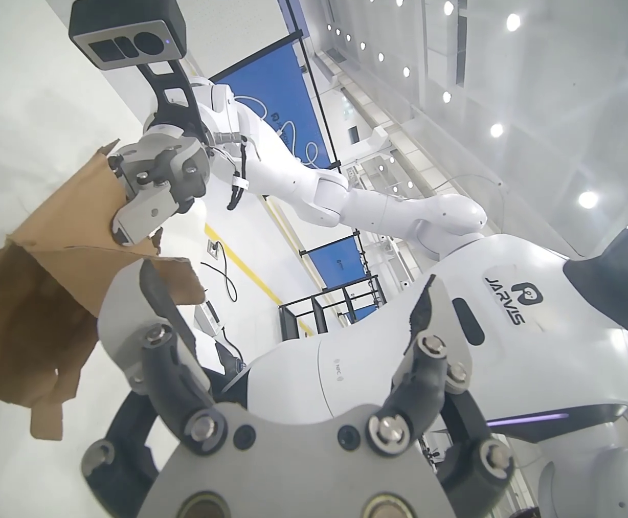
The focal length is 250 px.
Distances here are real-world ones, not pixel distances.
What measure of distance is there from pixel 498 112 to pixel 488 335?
4.741 m

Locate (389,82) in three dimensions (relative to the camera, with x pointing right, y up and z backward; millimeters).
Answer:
(1697, 3959, -5512)

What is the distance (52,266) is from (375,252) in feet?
18.090

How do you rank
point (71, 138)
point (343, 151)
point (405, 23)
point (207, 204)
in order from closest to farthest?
point (71, 138)
point (207, 204)
point (405, 23)
point (343, 151)

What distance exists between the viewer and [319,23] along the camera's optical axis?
566.7 centimetres

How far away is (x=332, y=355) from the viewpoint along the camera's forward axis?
0.464 metres

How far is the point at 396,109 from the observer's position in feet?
18.457

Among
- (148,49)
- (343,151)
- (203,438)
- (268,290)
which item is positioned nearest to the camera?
(203,438)

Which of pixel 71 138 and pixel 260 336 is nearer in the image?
pixel 71 138

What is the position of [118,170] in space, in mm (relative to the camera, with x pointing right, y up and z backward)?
(-149, 69, -175)

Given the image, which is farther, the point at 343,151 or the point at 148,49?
the point at 343,151

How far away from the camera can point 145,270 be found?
9.2 cm

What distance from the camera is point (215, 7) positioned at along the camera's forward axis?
2.004 meters

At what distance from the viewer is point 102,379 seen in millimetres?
260

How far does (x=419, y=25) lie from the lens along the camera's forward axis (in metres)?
4.068

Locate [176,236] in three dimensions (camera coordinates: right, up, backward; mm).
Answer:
(-292, 48, -503)

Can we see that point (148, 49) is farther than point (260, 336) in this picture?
No

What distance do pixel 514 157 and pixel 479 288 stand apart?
4676 mm

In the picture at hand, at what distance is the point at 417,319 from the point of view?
105mm

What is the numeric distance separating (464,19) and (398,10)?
1.516 metres

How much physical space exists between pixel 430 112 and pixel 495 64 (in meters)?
1.563

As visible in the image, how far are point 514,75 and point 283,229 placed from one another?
3.829m

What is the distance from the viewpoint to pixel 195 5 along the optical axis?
6.433 feet
